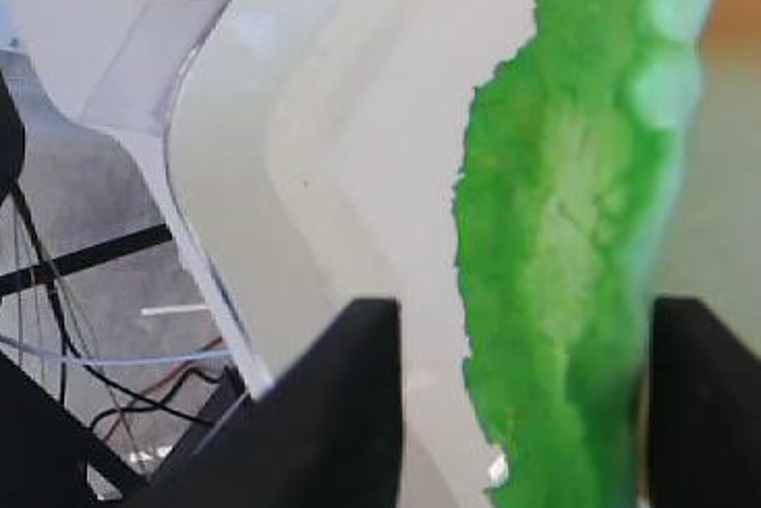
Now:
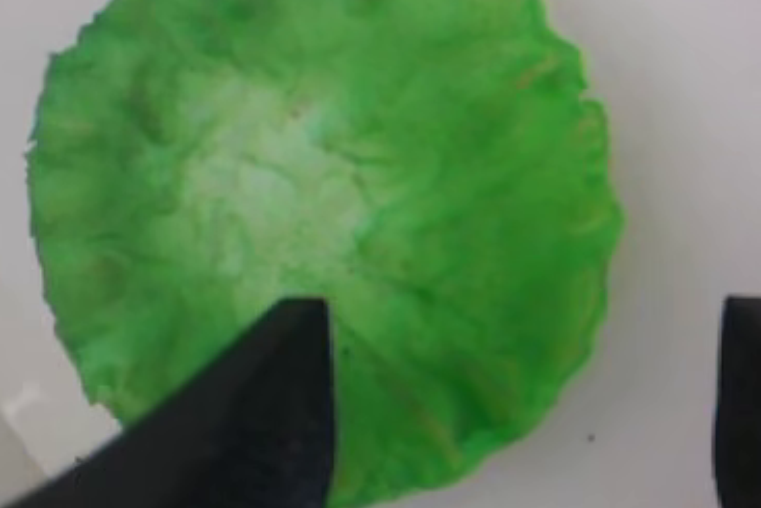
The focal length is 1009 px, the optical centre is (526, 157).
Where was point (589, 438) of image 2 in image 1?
out of view
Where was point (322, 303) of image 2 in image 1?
on the gripper
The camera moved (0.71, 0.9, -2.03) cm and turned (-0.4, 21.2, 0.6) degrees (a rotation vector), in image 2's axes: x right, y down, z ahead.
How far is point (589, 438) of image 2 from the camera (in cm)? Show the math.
Same point in image 1: out of view, so can't triangulate
Depth by eye ≈ 20.0 cm
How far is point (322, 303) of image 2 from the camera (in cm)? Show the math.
Same point in image 1: it moves with the camera, so can't triangulate
Depth by eye ≈ 11.6 cm
